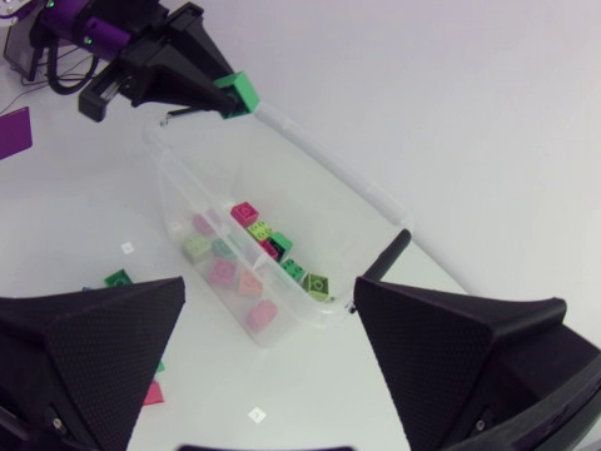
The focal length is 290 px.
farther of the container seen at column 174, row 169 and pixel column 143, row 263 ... pixel column 143, row 263
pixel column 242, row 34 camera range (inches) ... 25.6
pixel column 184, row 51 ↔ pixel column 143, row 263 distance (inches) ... 11.0
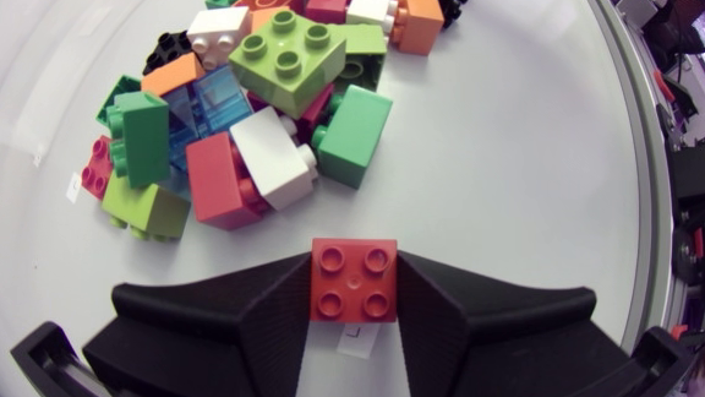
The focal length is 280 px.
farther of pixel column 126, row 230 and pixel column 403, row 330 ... pixel column 126, row 230
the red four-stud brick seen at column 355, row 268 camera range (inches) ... 3.9
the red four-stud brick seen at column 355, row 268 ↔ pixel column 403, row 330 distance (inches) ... 1.1
